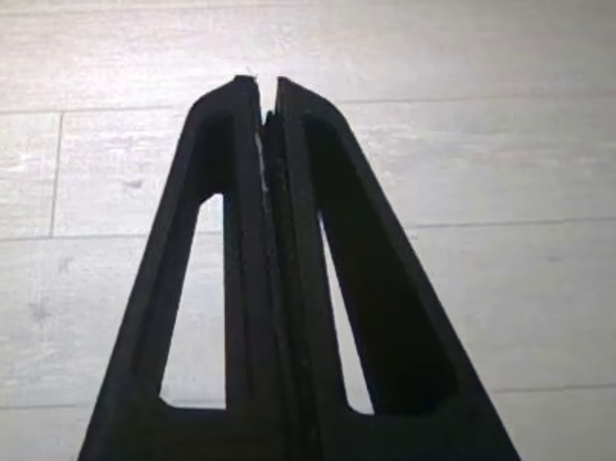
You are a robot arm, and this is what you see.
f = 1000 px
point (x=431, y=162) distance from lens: 1100 mm
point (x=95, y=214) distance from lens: 1008 mm
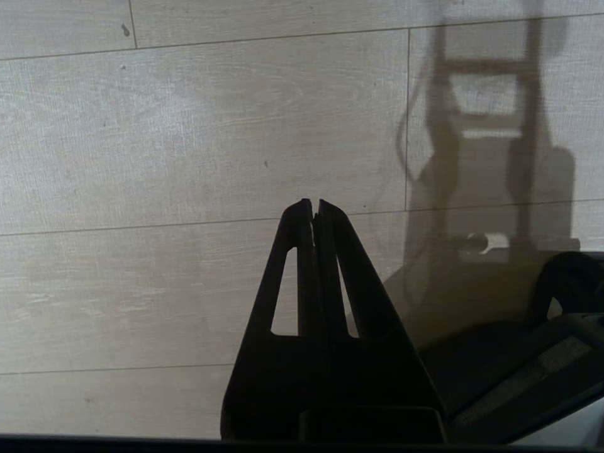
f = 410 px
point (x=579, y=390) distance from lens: 281 mm
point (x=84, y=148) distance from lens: 450 mm
